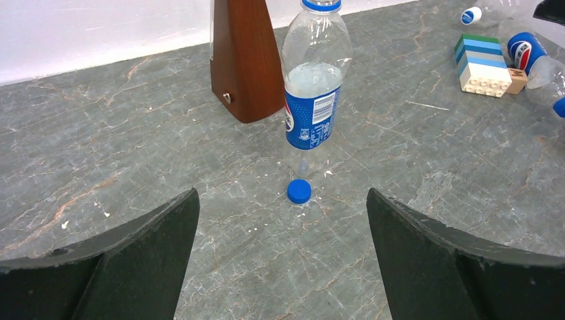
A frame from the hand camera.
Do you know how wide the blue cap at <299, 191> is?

approx. 2.9 cm

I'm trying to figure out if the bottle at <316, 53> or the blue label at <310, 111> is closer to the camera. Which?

the bottle

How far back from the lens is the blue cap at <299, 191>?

approx. 36.0 cm

